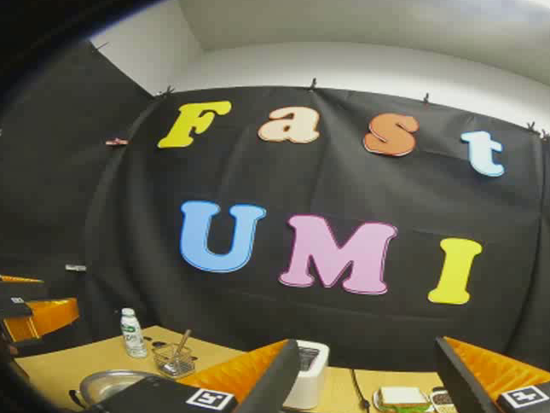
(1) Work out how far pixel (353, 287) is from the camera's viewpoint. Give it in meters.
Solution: From the viewpoint of this photo, pixel (353, 287) is 0.803 m away.
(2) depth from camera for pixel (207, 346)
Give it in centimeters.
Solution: From the lens, pixel (207, 346) is about 84.8 cm away.
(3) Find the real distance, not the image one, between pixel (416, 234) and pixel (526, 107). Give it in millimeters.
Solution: The Euclidean distance from pixel (416, 234) to pixel (526, 107) measures 1047 mm.
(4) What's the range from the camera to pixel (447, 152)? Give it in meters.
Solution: From the lens, pixel (447, 152) is about 0.813 m away.
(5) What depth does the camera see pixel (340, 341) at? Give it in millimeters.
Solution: Relative to the camera, pixel (340, 341) sits at a depth of 770 mm.
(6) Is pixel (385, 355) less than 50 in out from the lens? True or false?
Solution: True
